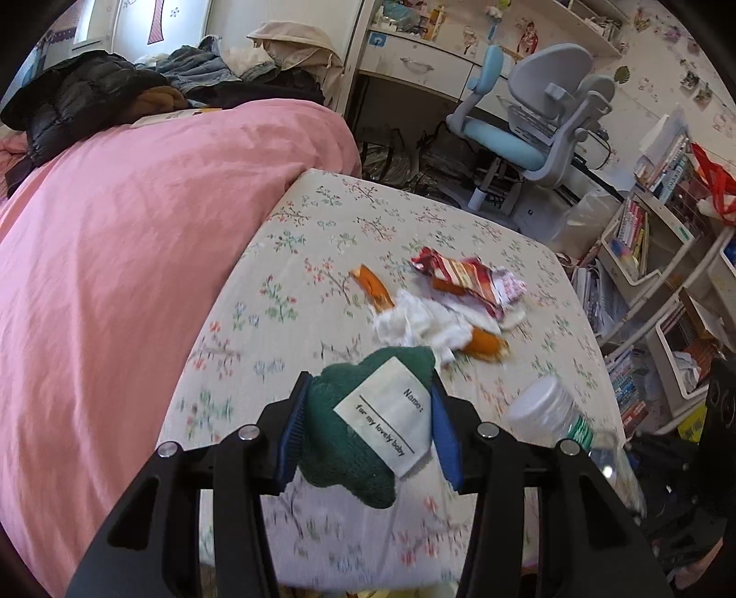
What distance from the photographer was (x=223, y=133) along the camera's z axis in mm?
337

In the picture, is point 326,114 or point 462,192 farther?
point 462,192

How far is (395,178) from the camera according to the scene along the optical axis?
4.494 ft

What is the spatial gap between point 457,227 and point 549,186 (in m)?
0.565

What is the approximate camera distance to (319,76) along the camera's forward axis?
0.736 m

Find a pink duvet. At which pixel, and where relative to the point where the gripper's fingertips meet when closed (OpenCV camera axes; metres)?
(138, 239), offset (-0.210, -0.097, 0.060)

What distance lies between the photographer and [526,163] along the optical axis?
68.3cm

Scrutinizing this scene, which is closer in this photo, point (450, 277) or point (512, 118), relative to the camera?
point (450, 277)

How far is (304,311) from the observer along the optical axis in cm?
24.6

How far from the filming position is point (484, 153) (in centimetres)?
143.8

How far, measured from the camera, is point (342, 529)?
0.140 m

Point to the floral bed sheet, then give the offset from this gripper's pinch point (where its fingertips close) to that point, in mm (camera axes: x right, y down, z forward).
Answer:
(322, 221), offset (-56, -142, 207)

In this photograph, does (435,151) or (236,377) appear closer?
(236,377)

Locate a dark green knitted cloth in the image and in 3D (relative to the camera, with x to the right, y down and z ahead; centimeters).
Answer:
[341,442], at (-1.0, 4.8, 9.2)

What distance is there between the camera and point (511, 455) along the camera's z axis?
6.1cm

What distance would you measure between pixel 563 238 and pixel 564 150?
36.5cm

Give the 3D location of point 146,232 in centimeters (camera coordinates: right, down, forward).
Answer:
(-20.7, -7.1, 19.8)

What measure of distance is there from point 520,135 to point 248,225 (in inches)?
33.36

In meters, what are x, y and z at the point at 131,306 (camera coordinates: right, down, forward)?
(-0.185, -0.001, 0.164)

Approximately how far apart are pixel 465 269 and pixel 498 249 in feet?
0.589
